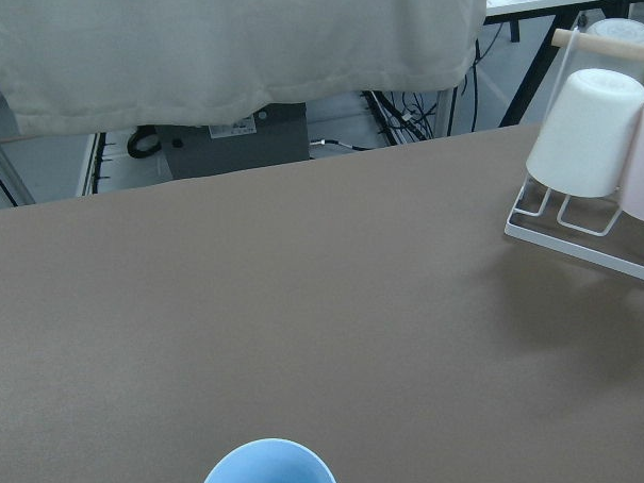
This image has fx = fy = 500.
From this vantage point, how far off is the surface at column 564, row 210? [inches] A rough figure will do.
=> 20 inches.
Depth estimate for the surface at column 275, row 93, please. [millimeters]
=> 1153 millimeters.
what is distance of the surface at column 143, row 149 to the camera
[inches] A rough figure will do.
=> 72 inches.
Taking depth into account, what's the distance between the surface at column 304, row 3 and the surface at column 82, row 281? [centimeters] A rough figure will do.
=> 79 centimeters.
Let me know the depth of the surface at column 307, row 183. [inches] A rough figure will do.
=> 22 inches.
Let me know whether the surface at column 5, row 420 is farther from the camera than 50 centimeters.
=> No.
